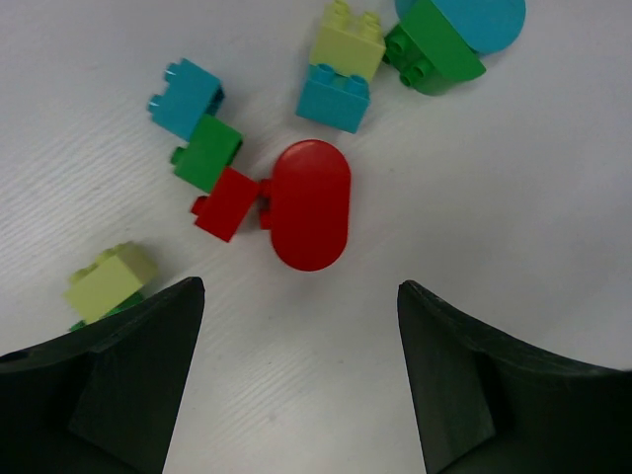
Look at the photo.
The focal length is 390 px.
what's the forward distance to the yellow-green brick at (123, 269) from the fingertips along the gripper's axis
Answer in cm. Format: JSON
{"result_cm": 2.1}

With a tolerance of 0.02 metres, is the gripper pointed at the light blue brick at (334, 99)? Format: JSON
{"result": false}

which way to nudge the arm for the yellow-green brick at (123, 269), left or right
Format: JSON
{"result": "left"}

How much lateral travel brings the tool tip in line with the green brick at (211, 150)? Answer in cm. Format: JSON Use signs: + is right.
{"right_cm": -4.0}

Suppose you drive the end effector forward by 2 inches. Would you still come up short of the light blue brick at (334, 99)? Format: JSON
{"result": true}

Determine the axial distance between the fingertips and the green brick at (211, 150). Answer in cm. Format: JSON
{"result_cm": 6.0}

